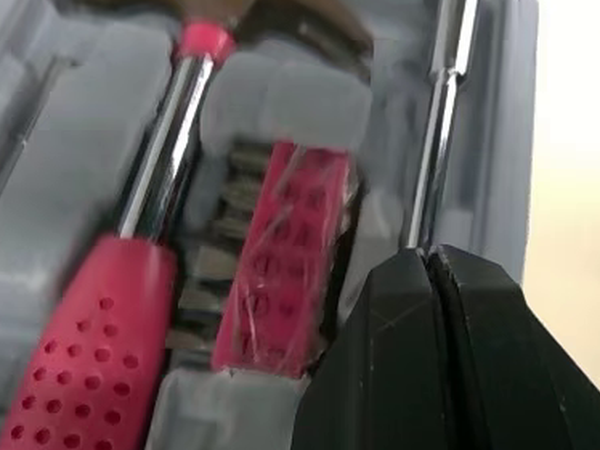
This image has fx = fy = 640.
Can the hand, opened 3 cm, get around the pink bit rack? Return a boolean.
true
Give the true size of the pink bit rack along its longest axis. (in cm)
4.4 cm
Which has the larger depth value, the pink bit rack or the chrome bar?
the chrome bar
